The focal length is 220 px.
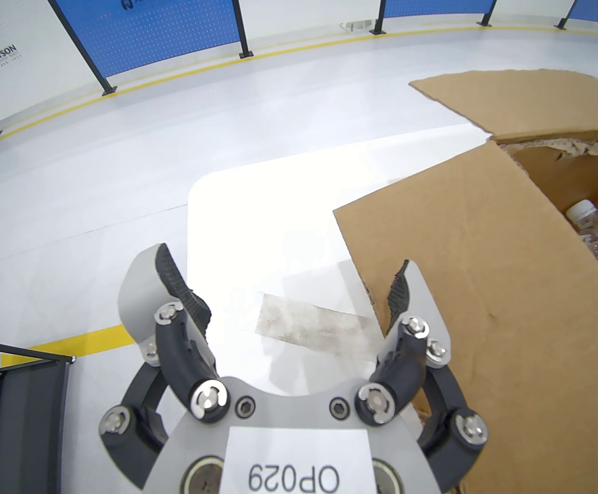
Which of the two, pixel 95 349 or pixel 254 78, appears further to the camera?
pixel 254 78

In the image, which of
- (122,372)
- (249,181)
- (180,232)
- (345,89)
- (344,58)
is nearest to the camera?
(249,181)

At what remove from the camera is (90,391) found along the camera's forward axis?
815 millimetres

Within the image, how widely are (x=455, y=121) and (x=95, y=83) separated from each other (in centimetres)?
317.1

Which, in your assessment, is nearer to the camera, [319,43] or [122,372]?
[122,372]

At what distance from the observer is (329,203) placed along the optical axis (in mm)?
337

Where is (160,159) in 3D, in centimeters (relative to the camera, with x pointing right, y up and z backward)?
(-84.9, 61.1, -142.5)

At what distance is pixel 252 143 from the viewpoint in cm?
143.0

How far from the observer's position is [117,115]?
175.9 centimetres

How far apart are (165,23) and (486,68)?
2908 millimetres

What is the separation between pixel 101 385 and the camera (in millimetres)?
824

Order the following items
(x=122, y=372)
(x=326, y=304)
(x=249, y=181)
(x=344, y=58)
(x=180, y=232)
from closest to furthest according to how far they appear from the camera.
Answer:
(x=326, y=304), (x=249, y=181), (x=122, y=372), (x=180, y=232), (x=344, y=58)

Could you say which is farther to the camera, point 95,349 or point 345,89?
point 345,89

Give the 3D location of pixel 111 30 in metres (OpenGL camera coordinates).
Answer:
(-1.558, 1.937, -1.717)

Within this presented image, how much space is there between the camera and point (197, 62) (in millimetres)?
2139

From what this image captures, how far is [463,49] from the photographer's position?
78.91 inches

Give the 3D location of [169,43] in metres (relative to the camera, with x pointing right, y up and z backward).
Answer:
(-1.131, 1.958, -1.942)

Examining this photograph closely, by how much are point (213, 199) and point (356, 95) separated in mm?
1806

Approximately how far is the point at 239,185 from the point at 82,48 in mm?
2816

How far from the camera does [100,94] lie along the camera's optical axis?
2.006m

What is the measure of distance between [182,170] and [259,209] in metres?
1.264

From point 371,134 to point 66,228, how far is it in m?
1.919

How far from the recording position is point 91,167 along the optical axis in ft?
4.783
